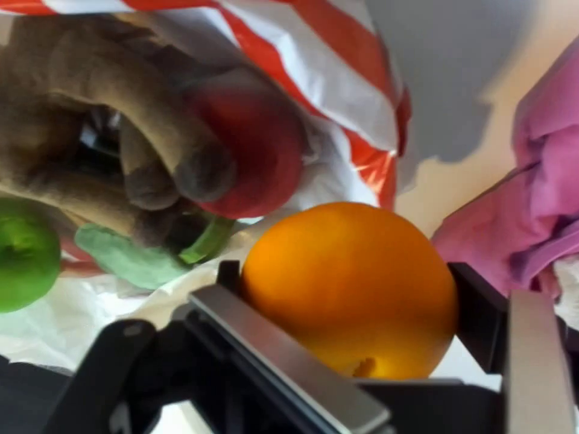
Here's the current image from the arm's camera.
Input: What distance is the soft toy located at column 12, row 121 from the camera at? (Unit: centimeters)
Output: Close to 19.6 centimeters.
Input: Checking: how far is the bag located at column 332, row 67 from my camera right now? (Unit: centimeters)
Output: Depth: 16.4 centimeters.
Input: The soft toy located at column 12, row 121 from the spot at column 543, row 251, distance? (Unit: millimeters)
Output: Looks like 299 millimeters.
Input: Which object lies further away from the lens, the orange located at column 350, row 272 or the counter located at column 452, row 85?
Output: It's the counter.
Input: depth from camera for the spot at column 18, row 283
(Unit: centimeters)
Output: Around 27.6 centimeters.
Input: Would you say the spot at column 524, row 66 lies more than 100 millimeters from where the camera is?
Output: Yes
